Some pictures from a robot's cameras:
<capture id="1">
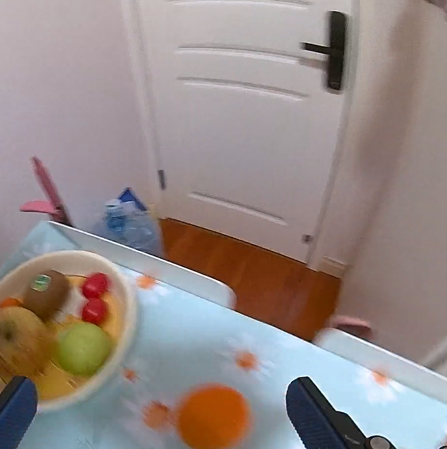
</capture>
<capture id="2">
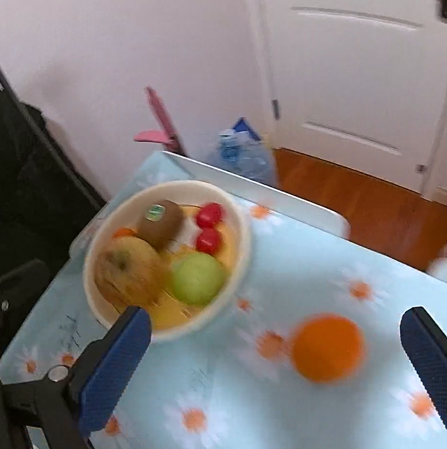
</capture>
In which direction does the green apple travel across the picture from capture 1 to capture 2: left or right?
Right
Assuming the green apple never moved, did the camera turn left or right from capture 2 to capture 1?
Right
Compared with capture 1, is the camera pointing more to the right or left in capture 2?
Left
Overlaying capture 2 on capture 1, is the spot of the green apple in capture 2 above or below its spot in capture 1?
Above
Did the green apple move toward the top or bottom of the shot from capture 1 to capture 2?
Top
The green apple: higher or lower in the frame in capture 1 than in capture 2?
Lower
